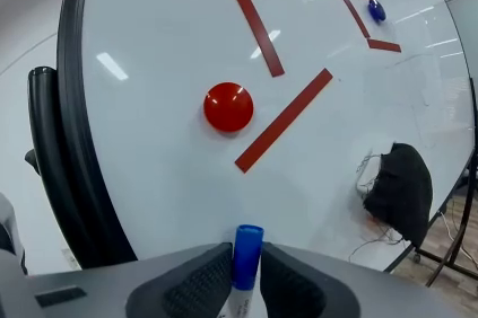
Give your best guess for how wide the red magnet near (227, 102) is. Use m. 0.030 m
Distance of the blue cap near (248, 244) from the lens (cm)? 10.6 cm
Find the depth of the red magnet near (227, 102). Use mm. 97 mm
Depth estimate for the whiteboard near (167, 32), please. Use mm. 89 mm
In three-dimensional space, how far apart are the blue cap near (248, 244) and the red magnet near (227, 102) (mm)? 91 mm
